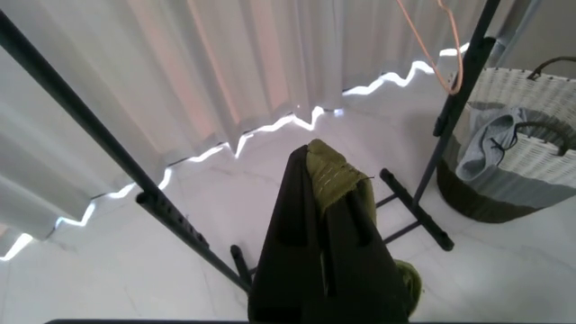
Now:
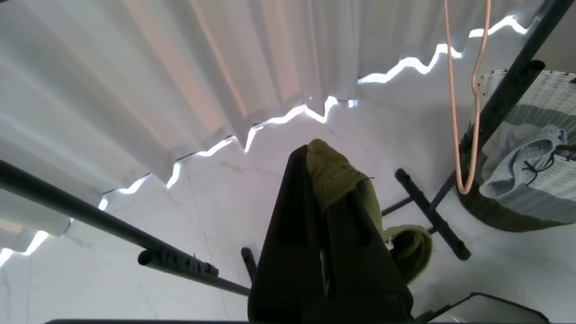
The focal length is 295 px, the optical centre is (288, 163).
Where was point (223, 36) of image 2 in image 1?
[218, 41]
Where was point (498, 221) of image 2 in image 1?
[477, 212]
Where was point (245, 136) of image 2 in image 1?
[236, 142]
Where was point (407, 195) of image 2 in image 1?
[391, 192]
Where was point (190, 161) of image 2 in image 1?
[181, 167]
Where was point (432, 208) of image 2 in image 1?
[415, 202]
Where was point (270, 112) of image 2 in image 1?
[260, 120]
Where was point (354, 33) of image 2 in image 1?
[337, 44]
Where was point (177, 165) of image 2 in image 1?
[168, 170]
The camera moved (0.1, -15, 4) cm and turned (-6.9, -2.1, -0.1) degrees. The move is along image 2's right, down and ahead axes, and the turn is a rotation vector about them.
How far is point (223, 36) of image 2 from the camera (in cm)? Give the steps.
In image 1: (218, 41)
Lens distortion: small
Corrected for the turn = (218, 41) rotated by (6.9, 2.1, 0.1) degrees = (226, -2)
Shift in y = -2 - 36 = -38 px
Pixels from centre = -2 - 163 = -165 px
Depth = (focal length * move down - pixels from centre * move ahead) / shift = (295 * (-15) - (-165) * 4) / (-38) = (-4425 - (-660)) / (-38) = -3765 / (-38) = 99.1 cm
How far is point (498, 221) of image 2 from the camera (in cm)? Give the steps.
In image 1: (477, 212)
Lens distortion: small
Corrected for the turn = (477, 212) rotated by (6.9, 2.1, 0.1) degrees = (490, 177)
Shift in y = 177 - 221 = -44 px
Pixels from centre = 177 - 163 = 14 px
Depth = (focal length * move down - pixels from centre * move ahead) / shift = (295 * (-15) - 14 * 4) / (-44) = (-4425 - 56) / (-44) = -4481 / (-44) = 101.8 cm
